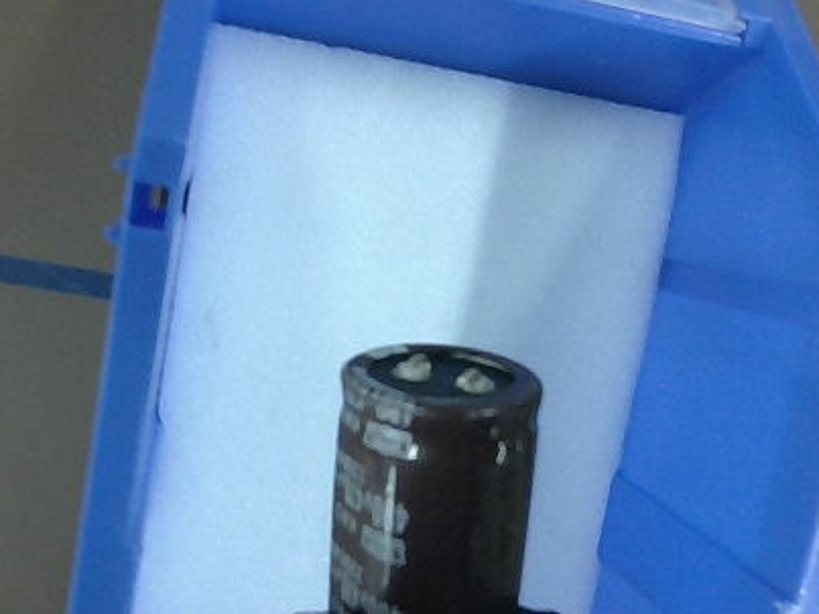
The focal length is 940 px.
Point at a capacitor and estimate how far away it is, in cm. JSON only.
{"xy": [427, 535], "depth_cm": 14.4}
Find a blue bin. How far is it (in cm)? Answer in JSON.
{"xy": [752, 507], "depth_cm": 30.3}
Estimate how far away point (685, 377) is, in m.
0.346
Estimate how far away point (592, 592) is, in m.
0.383
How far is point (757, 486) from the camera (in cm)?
30.2
